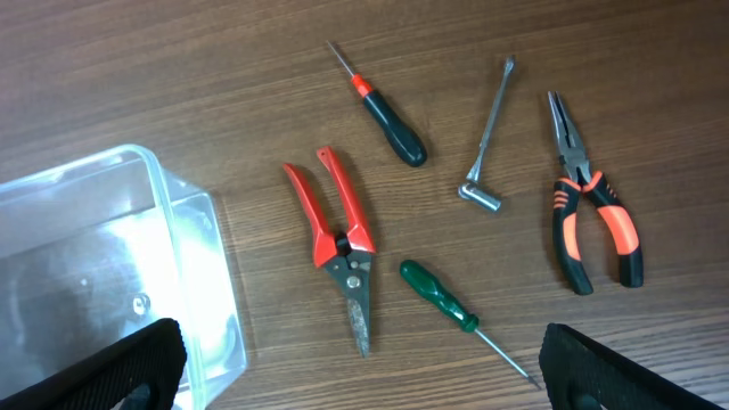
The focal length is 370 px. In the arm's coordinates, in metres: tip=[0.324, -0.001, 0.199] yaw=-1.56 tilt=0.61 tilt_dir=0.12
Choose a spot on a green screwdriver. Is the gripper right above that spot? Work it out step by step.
Green screwdriver: at (416, 275)
Where the gripper would land: (383, 293)
Error right in the image: about 0.026 m
Error up in the image: about 0.015 m
Image right, in the arm's axes = (cos(yaw), sin(yaw)) = (cos(-1.56), sin(-1.56)) = (0.011, -1.000)
Image up, in the arm's axes = (-sin(yaw), cos(yaw)) = (1.000, 0.011)
Move = error right * image right + error up * image up = 0.026 * (0.011, -1.000) + 0.015 * (1.000, 0.011) = (0.015, -0.026) m
Goal = tip + move = (0.324, -0.001) + (0.015, -0.026) = (0.339, -0.027) m
Distance to move = sqrt(0.015^2 + (-0.026)^2) = 0.030 m
Lined up (within 0.02 m)? 0.030 >= 0.02, so no
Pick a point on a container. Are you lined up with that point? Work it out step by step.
Container: at (112, 255)
Where the gripper would land: (383, 293)
Error right in the image: about -0.247 m
Error up in the image: about 0.031 m
Image right, in the arm's axes = (cos(yaw), sin(yaw)) = (cos(-1.56), sin(-1.56)) = (0.011, -1.000)
Image up, in the arm's axes = (-sin(yaw), cos(yaw)) = (1.000, 0.011)
Move = error right * image right + error up * image up = -0.247 * (0.011, -1.000) + 0.031 * (1.000, 0.011) = (0.028, 0.247) m
Goal = tip + move = (0.324, -0.001) + (0.028, 0.247) = (0.352, 0.246) m
Distance to move = sqrt(0.028^2 + 0.247^2) = 0.249 m
Lined up (within 0.02 m)? 0.249 >= 0.02, so no
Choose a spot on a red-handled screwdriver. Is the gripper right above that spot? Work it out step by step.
Red-handled screwdriver: at (406, 142)
Where the gripper would land: (383, 293)
Error right in the image: about 0.020 m
Error up in the image: about 0.122 m
Image right, in the arm's axes = (cos(yaw), sin(yaw)) = (cos(-1.56), sin(-1.56)) = (0.011, -1.000)
Image up, in the arm's axes = (-sin(yaw), cos(yaw)) = (1.000, 0.011)
Move = error right * image right + error up * image up = 0.020 * (0.011, -1.000) + 0.122 * (1.000, 0.011) = (0.122, -0.019) m
Goal = tip + move = (0.324, -0.001) + (0.122, -0.019) = (0.446, -0.020) m
Distance to move = sqrt(0.122^2 + (-0.019)^2) = 0.123 m
Lined up (within 0.02 m)? 0.123 >= 0.02, so no
